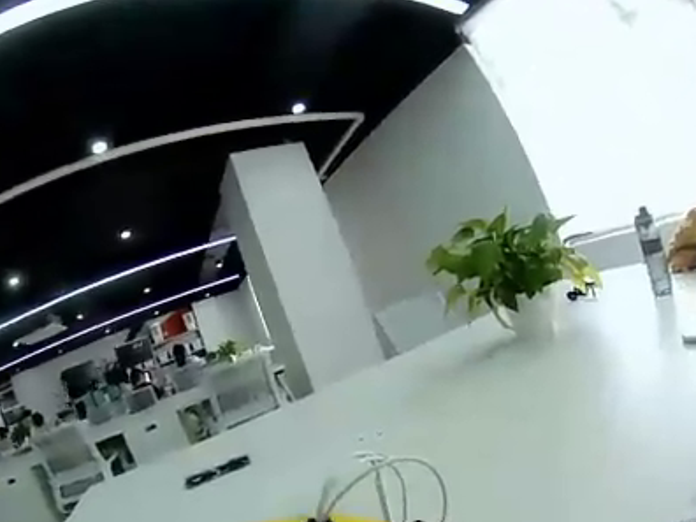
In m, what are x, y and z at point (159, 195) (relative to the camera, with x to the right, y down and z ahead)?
(-1.882, -0.748, 3.410)

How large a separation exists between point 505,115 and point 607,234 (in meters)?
1.041

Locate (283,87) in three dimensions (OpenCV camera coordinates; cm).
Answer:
(-45.3, -138.9, 265.2)

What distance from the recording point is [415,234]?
3.380m

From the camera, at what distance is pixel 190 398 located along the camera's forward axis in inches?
82.26

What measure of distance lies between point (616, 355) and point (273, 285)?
2.571 meters

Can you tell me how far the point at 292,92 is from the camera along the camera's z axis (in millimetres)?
2749

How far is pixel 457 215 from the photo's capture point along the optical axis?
2.909 meters

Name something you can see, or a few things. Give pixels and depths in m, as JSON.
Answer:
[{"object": "potted plant", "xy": [505, 259], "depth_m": 0.860}]

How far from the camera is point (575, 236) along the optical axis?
2.057 metres

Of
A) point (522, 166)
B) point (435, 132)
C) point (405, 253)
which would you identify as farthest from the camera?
point (405, 253)

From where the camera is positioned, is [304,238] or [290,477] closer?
[290,477]

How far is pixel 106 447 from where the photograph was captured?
174.0cm

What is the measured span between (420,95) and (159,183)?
2.512 metres

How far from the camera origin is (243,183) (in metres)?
2.950

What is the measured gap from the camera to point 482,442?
0.451 m

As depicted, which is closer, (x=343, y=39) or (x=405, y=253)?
(x=343, y=39)

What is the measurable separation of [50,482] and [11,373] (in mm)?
3862
